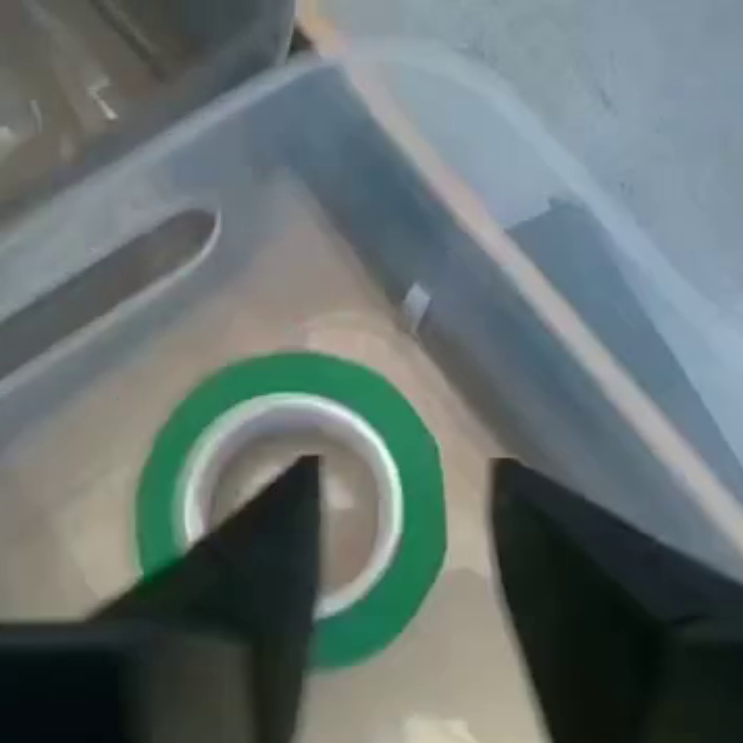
Query: The green tape roll seen at (198, 425) sideways from the fingers: how far?
A. 40 mm right
B. 40 mm left
Result: B
